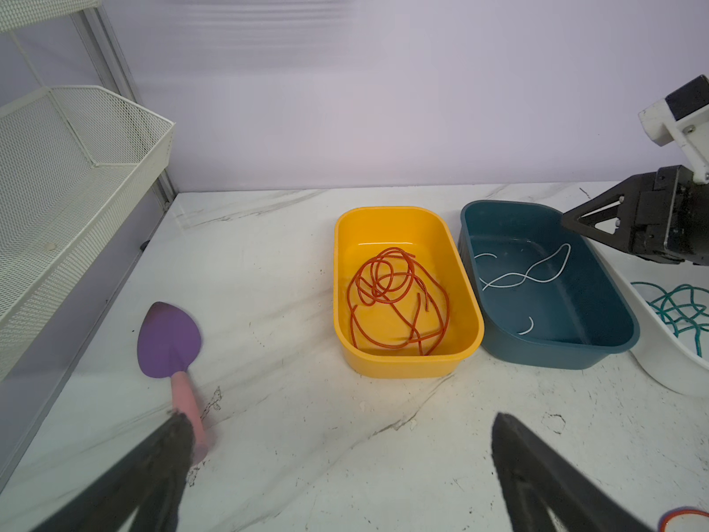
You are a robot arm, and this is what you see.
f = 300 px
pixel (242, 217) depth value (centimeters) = 55.4
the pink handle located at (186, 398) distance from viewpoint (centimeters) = 31.1
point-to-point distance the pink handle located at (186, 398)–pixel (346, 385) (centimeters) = 17.1
